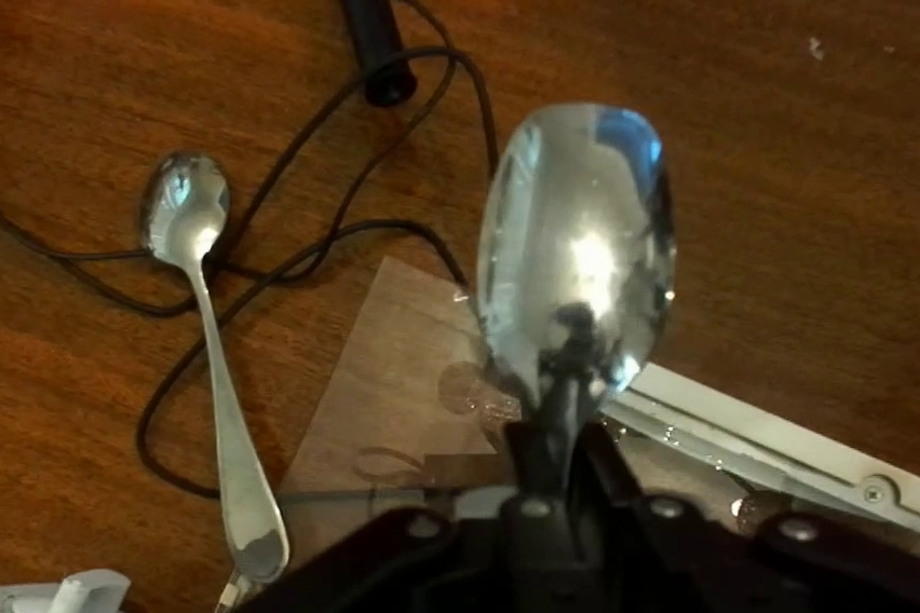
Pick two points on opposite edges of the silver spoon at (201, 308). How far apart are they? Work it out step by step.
Real span ≈ 18.9 cm
Edge pixels: (175, 153), (247, 577)
Span in the image = √((247 - 175)² + (577 - 153)²) = 430 px
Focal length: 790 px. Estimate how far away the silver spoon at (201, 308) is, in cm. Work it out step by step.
Depth = focal length × real span / span in the image = 790 × 18.9 / 430 = 34.7 cm
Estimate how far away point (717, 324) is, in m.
0.336
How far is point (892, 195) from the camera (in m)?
0.341
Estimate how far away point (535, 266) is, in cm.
15.2
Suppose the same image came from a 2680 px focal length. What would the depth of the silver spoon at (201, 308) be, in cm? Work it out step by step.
Depth = focal length × real span / span in the image = 2680 × 18.9 / 430 = 117.8 cm
